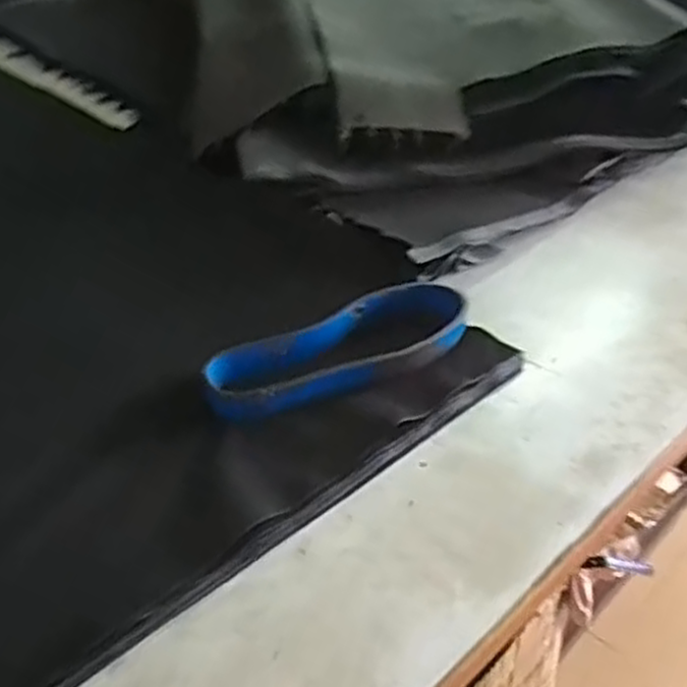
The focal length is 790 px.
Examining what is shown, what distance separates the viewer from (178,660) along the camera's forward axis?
1.985 ft

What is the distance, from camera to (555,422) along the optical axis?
0.816m

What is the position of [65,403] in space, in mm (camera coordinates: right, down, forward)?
(-292, 64, 826)

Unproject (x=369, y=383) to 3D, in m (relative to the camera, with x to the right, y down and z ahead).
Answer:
(0.028, 0.042, 0.822)

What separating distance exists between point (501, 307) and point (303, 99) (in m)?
0.464

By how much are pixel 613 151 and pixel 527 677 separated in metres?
0.771

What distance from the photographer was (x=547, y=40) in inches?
51.42

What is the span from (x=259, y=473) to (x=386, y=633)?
18.5 centimetres

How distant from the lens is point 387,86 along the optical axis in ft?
3.867

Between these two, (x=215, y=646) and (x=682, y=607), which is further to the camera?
(x=682, y=607)

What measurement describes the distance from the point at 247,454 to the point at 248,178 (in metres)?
0.532

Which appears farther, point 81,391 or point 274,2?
point 274,2

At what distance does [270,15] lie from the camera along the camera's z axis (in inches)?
55.10

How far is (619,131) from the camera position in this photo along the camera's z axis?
3.934ft

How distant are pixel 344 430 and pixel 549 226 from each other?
0.490 meters

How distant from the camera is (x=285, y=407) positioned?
0.790m

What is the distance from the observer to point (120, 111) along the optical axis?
4.645 ft

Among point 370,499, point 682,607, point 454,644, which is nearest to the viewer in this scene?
point 454,644

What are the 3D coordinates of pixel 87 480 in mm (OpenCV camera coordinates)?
(-267, 144, 814)

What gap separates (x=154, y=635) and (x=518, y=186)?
0.845 m

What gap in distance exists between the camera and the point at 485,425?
0.811 meters

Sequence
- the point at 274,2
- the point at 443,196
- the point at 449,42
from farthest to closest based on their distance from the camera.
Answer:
the point at 274,2 → the point at 449,42 → the point at 443,196

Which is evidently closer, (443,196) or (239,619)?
(239,619)
